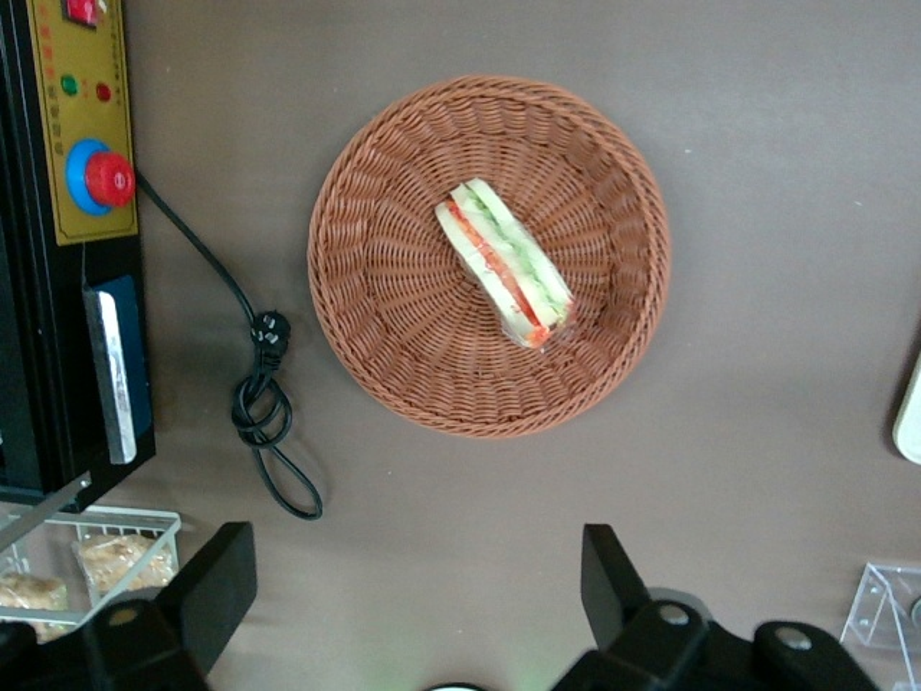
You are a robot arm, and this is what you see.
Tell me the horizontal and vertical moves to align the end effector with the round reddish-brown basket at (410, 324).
1.4 inches left; 0.8 inches up
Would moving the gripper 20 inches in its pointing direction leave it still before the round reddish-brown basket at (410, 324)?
no
